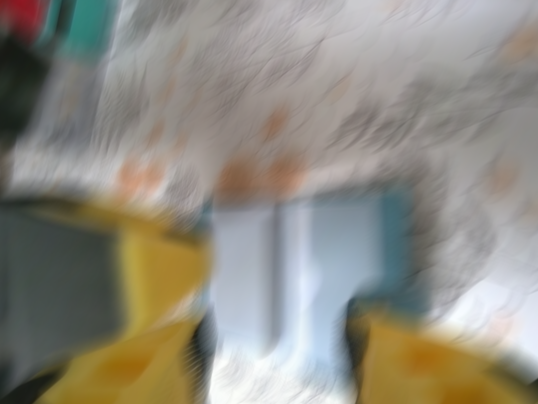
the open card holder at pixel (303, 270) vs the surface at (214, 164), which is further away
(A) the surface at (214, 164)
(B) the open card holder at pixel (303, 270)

A

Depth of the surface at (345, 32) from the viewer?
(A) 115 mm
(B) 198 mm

B

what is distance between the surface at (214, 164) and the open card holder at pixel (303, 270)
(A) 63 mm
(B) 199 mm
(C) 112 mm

C

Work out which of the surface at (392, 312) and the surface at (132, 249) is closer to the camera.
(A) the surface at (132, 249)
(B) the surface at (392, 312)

A

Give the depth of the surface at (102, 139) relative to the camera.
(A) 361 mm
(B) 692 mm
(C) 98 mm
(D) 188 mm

A

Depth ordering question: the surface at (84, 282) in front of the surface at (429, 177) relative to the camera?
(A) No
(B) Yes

B

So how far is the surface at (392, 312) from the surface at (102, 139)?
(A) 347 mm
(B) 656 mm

A

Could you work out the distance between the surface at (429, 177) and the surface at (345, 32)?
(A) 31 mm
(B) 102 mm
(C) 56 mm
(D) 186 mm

B

